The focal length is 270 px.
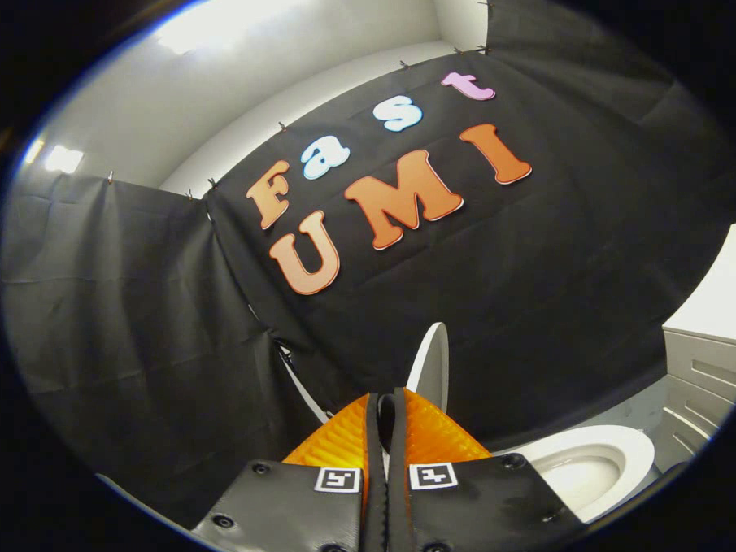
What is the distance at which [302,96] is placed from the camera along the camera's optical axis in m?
1.190

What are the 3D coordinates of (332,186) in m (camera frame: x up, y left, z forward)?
(0.449, 0.161, 1.103)

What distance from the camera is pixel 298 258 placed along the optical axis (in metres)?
1.197

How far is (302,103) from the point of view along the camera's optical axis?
1.189 metres

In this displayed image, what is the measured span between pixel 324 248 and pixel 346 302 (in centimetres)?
28.4

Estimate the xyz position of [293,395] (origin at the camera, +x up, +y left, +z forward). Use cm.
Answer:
(-67.0, 37.6, 116.1)

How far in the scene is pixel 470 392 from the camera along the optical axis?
963 millimetres

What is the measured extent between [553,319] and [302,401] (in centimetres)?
122.4

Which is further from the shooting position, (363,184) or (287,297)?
(287,297)

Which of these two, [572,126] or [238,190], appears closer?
[572,126]

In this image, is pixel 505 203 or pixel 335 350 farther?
pixel 335 350

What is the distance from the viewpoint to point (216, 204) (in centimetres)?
136.2

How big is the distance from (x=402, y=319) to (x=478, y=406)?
1.890 ft

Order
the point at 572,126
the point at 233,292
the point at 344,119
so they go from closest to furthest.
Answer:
the point at 572,126, the point at 344,119, the point at 233,292

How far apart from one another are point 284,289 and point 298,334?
0.270 metres

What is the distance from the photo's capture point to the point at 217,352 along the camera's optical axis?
95.5cm

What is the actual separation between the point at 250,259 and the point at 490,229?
1136mm

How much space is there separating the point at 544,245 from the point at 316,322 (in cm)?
104.8

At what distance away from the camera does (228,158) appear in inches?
54.02

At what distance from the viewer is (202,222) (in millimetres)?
1297

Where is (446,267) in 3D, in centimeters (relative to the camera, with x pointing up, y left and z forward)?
(3.9, -28.9, 95.1)

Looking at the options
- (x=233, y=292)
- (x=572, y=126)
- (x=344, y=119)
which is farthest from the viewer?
(x=233, y=292)

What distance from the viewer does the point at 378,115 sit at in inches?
40.17
